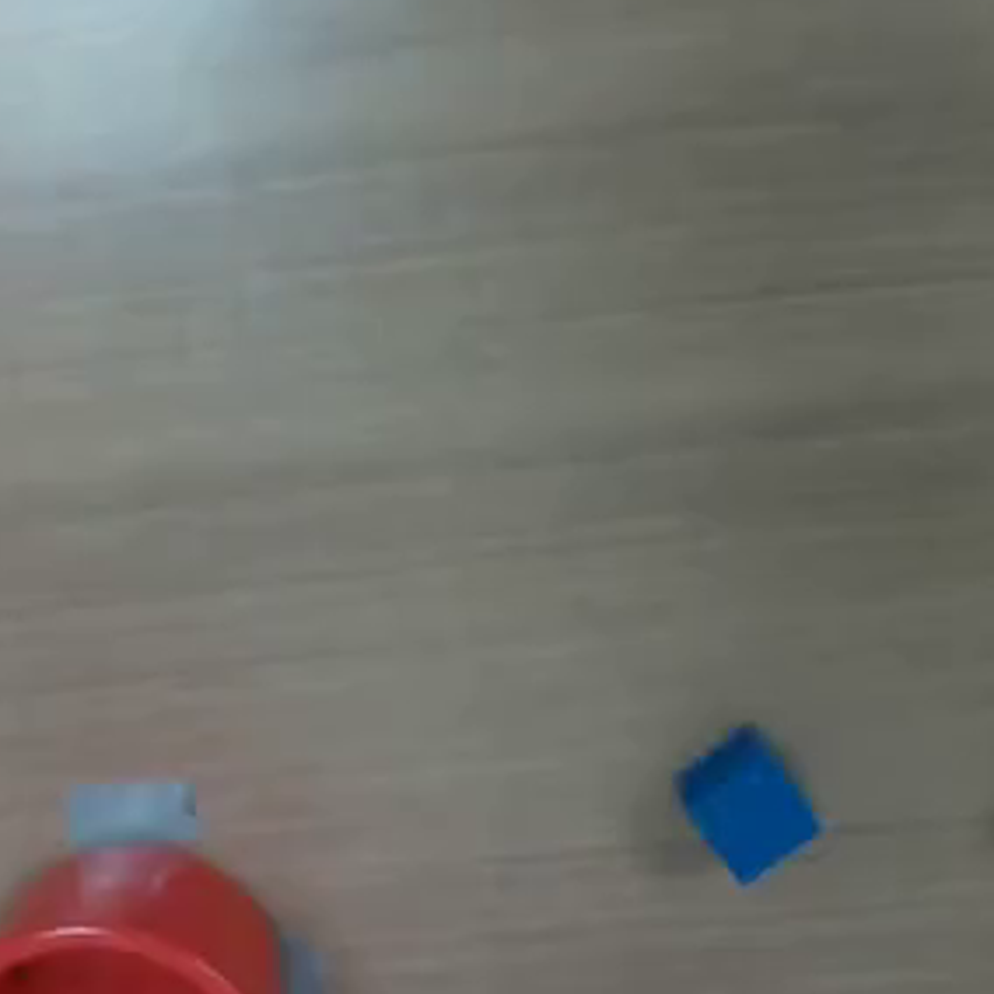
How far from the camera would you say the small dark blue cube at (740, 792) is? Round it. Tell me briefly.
It's roughly 54 cm from the lens.

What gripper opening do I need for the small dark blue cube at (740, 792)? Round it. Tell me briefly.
About 3 cm.

